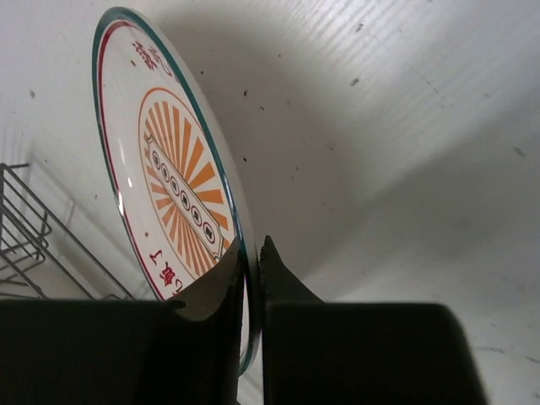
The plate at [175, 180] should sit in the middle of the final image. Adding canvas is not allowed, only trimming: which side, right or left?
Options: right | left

right

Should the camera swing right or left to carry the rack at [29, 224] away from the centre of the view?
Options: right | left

right

